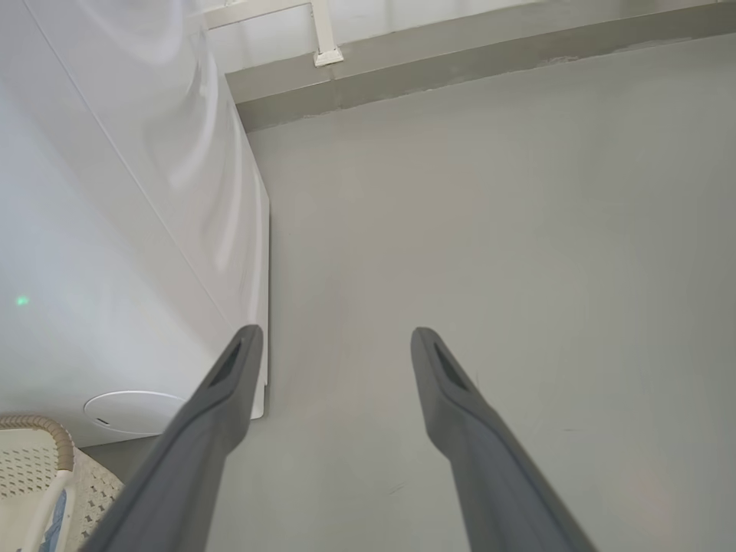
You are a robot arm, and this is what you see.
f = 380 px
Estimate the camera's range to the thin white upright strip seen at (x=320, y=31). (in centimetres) Somewhere near 82.2 centimetres.
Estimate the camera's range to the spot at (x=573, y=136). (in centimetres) Somewhere near 66.1 centimetres.
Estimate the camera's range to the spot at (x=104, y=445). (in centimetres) Somewhere near 36.7 centimetres.
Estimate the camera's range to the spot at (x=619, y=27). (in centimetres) Somewhere near 84.3 centimetres.
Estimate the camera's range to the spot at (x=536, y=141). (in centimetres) Somewhere near 66.7 centimetres.
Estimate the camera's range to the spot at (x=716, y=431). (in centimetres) Somewhere near 32.9 centimetres.
